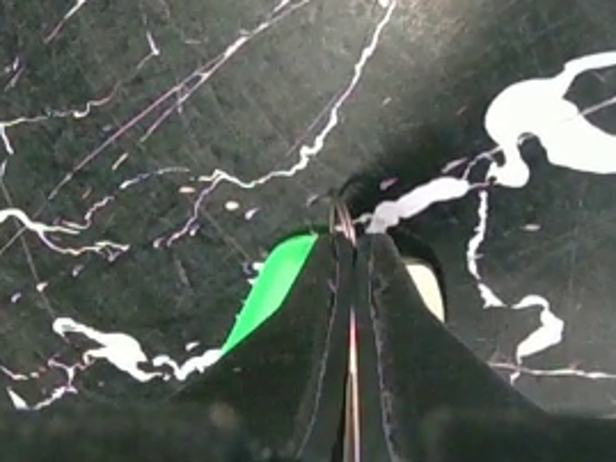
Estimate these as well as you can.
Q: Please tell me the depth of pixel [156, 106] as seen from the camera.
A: 158 mm
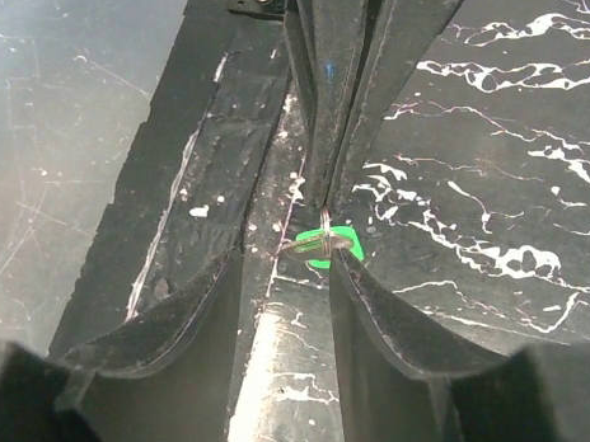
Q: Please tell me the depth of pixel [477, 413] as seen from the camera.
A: 43 mm
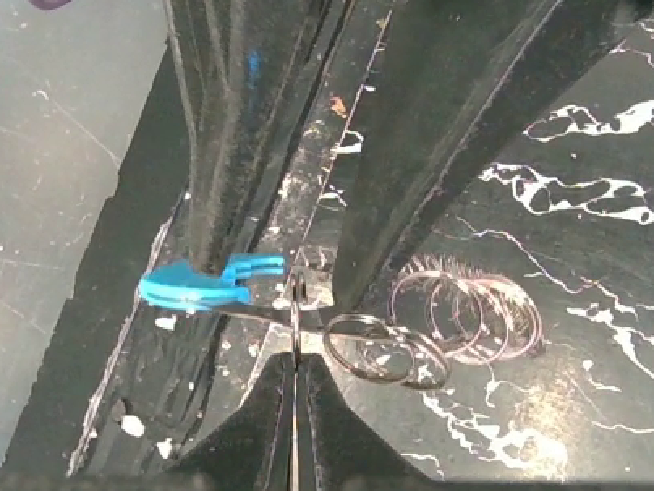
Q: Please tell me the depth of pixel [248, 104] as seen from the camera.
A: 109 mm
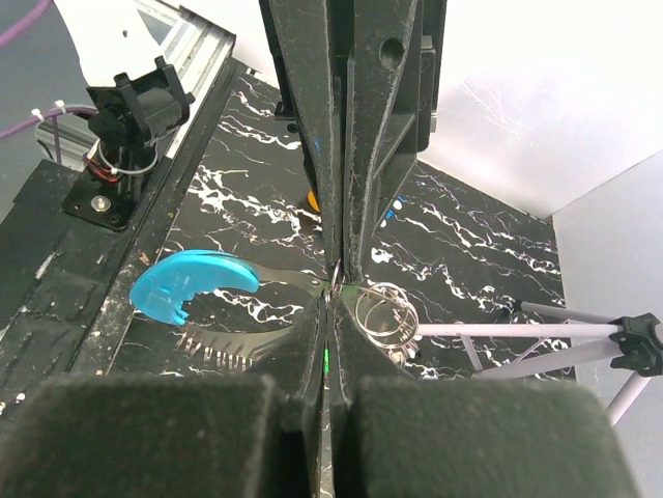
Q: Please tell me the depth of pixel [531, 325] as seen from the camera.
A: 418 mm
